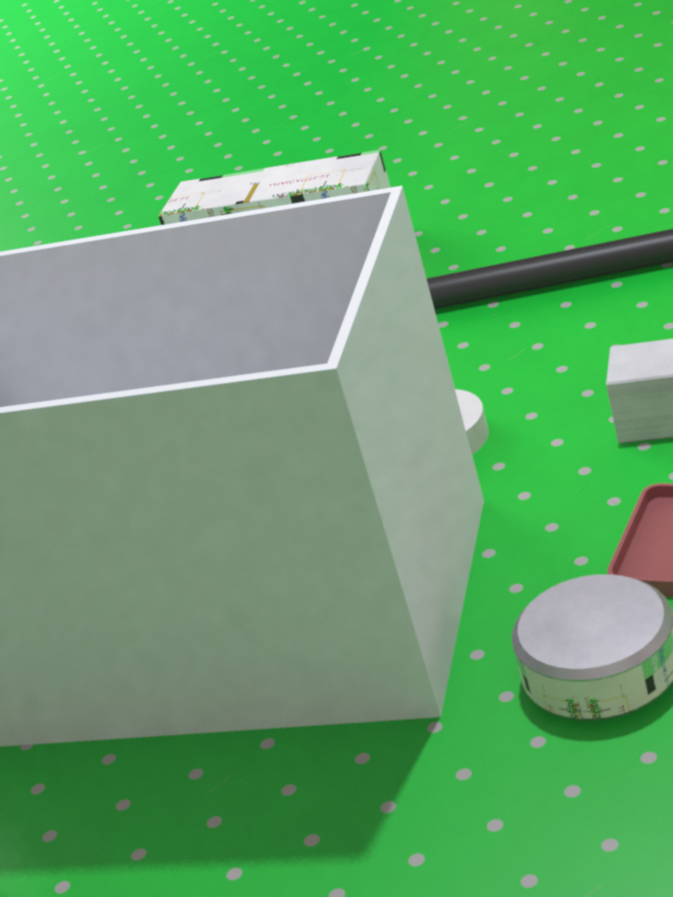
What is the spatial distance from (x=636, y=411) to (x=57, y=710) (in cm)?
40.2

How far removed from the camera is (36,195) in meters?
1.751

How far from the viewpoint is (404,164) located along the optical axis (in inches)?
61.60

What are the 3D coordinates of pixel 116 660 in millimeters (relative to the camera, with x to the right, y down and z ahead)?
(-120, 117, 924)

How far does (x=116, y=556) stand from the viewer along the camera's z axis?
88.2 centimetres

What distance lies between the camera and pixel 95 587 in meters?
0.897

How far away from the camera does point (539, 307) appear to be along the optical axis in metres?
1.261

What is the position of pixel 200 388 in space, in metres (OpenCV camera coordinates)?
(-0.066, -0.029, 0.812)

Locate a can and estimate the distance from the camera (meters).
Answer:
[595, 646], 0.863 meters

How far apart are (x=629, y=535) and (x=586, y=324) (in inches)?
10.92

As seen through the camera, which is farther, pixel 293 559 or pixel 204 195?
pixel 204 195

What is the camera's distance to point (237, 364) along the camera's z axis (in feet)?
3.398

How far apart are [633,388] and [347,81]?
843 millimetres

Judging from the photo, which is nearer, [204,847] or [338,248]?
[204,847]

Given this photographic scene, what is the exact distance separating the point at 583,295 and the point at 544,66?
1.654 ft

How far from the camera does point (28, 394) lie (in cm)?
107.9

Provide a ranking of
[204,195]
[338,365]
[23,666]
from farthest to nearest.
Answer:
[204,195], [23,666], [338,365]

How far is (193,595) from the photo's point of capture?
0.887 metres
